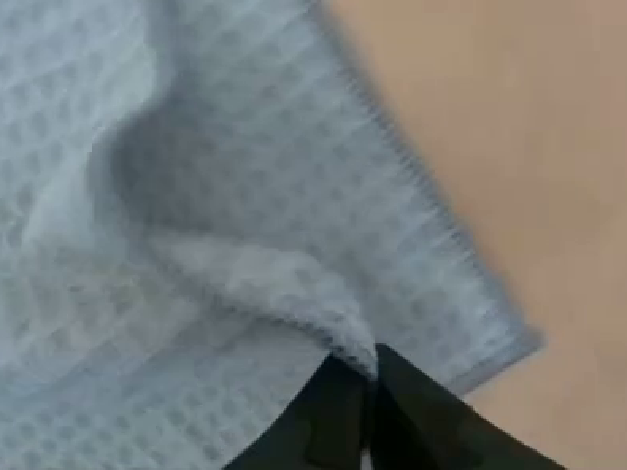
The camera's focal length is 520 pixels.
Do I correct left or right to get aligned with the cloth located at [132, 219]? left
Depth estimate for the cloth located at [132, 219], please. 128 millimetres
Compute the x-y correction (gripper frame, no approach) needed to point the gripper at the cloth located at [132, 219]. left by 57 millimetres, then up by 27 millimetres
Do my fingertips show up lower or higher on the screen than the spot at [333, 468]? higher
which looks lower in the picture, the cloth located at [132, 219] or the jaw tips the jaw tips
